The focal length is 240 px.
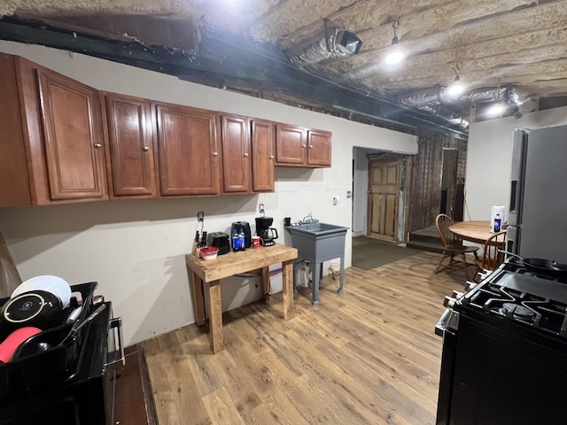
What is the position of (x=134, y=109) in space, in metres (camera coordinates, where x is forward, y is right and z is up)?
(1.83, -1.13, 0.78)

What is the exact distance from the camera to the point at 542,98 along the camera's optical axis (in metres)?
3.82

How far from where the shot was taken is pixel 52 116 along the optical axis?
4.58 ft

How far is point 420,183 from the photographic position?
554 centimetres

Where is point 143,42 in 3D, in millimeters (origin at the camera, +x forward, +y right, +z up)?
(1933, -1124, 1366)

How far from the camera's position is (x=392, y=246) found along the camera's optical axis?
5273 millimetres

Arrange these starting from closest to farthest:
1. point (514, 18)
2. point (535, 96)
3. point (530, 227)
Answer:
1. point (530, 227)
2. point (514, 18)
3. point (535, 96)

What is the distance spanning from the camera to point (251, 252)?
2.40 metres

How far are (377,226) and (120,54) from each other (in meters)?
5.69

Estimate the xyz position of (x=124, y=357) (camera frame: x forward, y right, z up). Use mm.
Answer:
(1477, -973, -886)

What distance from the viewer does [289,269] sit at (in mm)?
2492

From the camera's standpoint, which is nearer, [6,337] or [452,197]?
[6,337]

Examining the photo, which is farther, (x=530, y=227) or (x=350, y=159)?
(x=350, y=159)

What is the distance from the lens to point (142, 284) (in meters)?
2.20

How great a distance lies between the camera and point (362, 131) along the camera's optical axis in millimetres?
3939

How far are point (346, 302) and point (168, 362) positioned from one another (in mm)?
1963

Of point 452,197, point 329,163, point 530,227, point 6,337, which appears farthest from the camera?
point 452,197

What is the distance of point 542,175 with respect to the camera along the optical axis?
137cm

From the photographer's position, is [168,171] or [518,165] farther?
[168,171]

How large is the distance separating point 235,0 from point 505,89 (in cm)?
377

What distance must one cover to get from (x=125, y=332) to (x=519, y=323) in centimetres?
265

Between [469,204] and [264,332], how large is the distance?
4486 millimetres

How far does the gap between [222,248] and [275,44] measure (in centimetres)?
208
